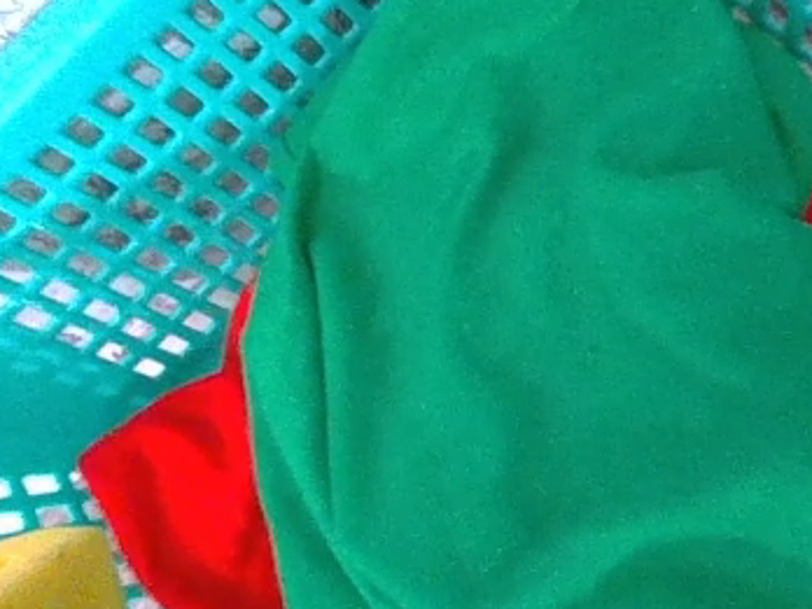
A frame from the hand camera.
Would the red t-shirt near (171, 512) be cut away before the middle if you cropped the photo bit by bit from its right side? No.
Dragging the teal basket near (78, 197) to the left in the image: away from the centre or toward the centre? Away from the centre.
